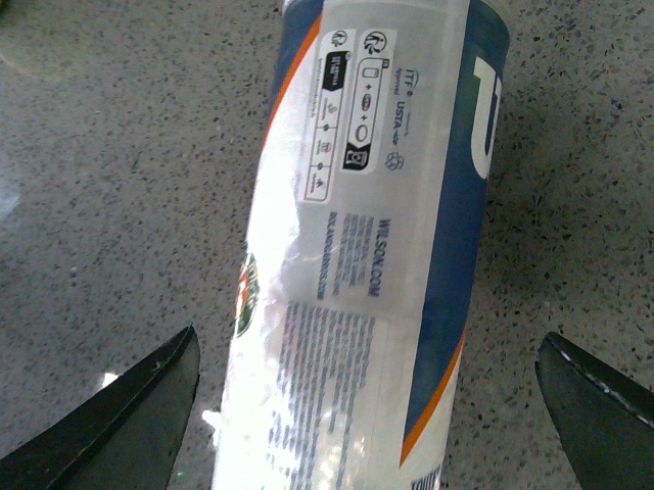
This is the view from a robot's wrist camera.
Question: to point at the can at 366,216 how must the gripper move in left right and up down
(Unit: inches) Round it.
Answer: right 0 inches, then up 1 inch

